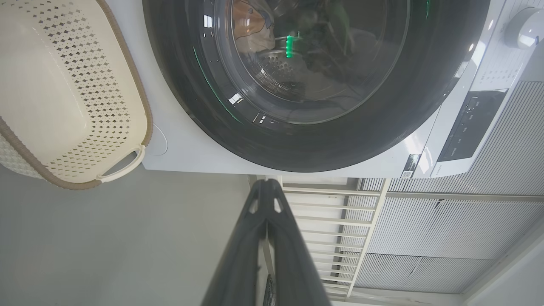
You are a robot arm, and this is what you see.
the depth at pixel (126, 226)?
50.1 cm

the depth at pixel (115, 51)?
34.7 cm

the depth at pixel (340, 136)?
36.3 cm

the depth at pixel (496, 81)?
30.5 cm

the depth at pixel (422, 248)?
190.9 cm

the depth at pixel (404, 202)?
158.8 cm

